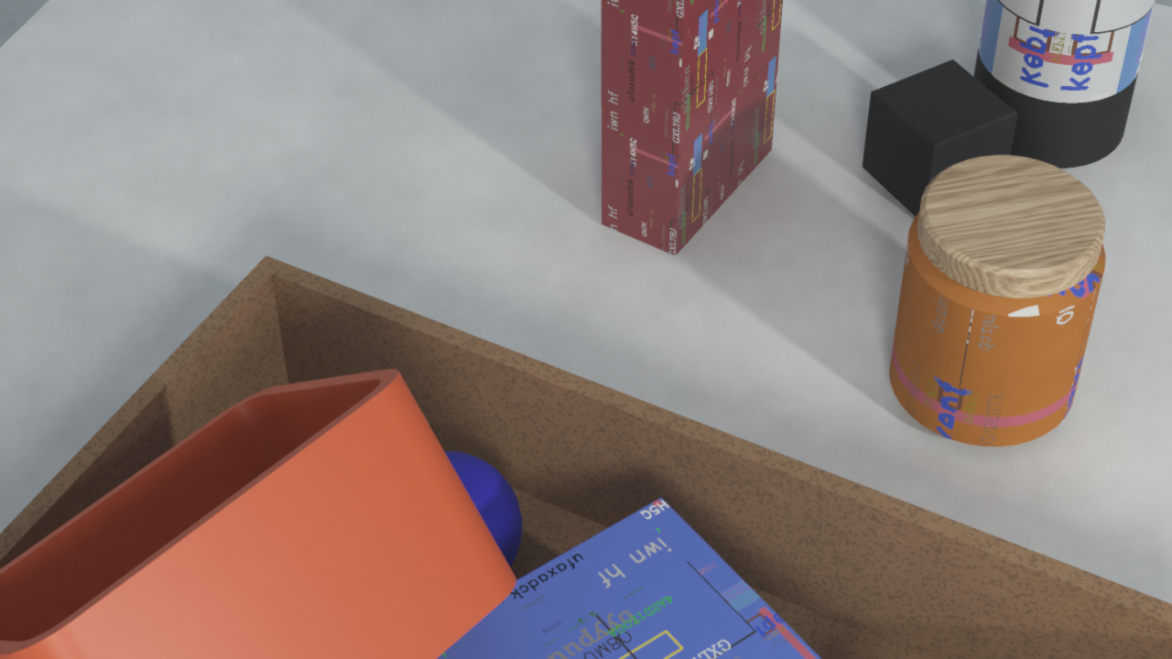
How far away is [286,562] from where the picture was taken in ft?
1.980

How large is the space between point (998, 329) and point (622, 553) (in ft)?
0.611

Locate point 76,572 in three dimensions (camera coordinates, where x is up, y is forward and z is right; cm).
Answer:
(-8.1, 67.1, -16.9)

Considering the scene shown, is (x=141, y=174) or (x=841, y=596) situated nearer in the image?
(x=841, y=596)

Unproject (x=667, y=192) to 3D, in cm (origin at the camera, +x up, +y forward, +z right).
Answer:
(6.1, 90.3, 3.7)

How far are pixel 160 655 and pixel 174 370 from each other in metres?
0.214

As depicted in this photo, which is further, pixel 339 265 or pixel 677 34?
pixel 339 265

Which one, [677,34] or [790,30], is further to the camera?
[790,30]

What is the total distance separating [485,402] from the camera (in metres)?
0.796

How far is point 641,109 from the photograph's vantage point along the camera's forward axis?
2.885 feet

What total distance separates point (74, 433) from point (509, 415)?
194mm

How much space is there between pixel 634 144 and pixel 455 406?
161mm

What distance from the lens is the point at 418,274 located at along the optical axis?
0.920 metres

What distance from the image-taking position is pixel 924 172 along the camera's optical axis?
92.2 cm

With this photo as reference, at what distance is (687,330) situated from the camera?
0.893m

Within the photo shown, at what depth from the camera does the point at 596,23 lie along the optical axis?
105.4cm

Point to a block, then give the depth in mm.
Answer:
(932, 129), 915 mm

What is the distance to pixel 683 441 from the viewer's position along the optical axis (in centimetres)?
75.1
